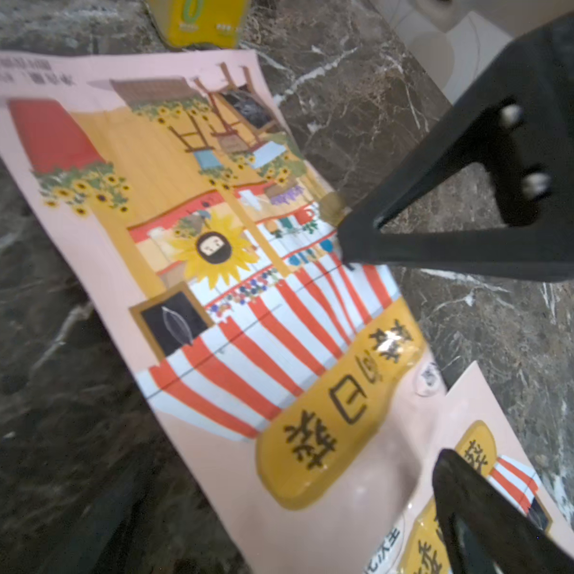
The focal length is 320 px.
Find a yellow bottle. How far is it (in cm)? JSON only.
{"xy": [192, 22], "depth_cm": 15.4}
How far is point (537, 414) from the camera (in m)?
0.196
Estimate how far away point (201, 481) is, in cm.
10.5
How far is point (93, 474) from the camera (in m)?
0.094
